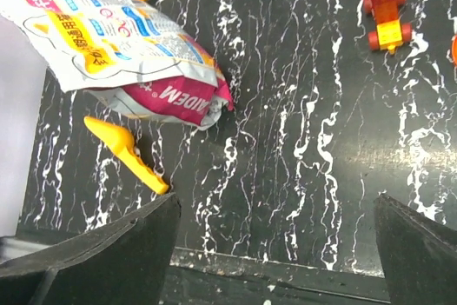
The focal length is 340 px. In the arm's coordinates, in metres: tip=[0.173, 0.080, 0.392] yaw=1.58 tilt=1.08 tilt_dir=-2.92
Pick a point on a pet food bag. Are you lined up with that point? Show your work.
Pet food bag: pixel (107, 44)
Going straight down, the gripper lands at: (374, 212)
Gap right in the picture ≈ -0.307 m
Gap up in the picture ≈ 0.216 m
Picture right, in the arm's axes = (cos(yaw), sin(yaw)) = (cos(1.58), sin(1.58)) = (-0.009, 1.000)
Picture up, in the arm's axes = (-sin(yaw), cos(yaw)) = (-1.000, -0.009)
Move = gap right * picture right + gap up * picture up = -0.307 * (-0.009, 1.000) + 0.216 * (-1.000, -0.009) = (-0.213, -0.309) m
Target = tip + move = (0.173, 0.080) + (-0.213, -0.309) = (-0.040, -0.229) m
Distance to move = sqrt((-0.213)^2 + (-0.309)^2) = 0.375 m
Lined up (within 0.02 m)? 0.375 >= 0.02, so no
